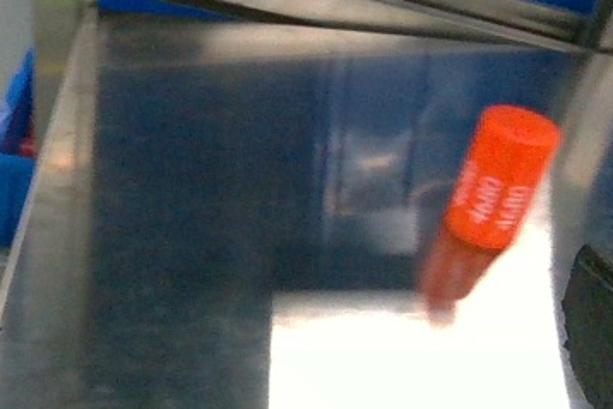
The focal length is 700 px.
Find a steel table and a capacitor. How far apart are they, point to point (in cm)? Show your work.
Steel table: pixel (170, 209), depth ≈ 44.4 cm
Capacitor: pixel (502, 178), depth ≈ 41.7 cm
Gap across the image ≈ 20.3 cm
Depth gap = 44.4 − 41.7 = 2.7 cm
Total distance = √(gap across the image² + depth gap²) = √(20.3² + 2.7²) = 20.5 cm
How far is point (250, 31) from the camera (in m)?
0.715
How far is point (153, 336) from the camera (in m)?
0.348
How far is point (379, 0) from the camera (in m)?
0.756
